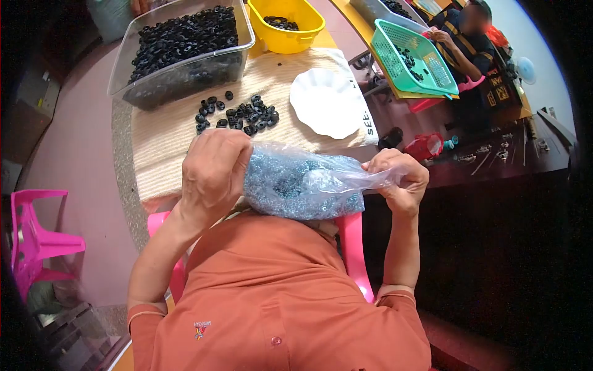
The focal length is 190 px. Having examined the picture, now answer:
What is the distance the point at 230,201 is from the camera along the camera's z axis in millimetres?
228

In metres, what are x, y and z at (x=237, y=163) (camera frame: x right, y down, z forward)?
(-0.065, -0.031, 0.222)

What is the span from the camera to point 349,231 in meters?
0.432

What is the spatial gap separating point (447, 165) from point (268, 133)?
133.5 cm

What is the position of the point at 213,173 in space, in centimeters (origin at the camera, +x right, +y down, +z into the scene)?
(-8.4, -1.6, 19.0)

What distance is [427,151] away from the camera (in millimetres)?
887

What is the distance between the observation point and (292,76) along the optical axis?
16.42 inches

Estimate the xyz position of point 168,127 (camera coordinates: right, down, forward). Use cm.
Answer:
(-27.4, -13.5, 34.2)

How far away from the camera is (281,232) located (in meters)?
0.309

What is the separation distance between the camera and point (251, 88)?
15.11 inches

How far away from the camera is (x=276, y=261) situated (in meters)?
0.257

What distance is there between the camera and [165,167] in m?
0.342

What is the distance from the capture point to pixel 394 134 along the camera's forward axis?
102.4 cm

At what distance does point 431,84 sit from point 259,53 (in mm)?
701

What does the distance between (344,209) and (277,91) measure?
30.3cm
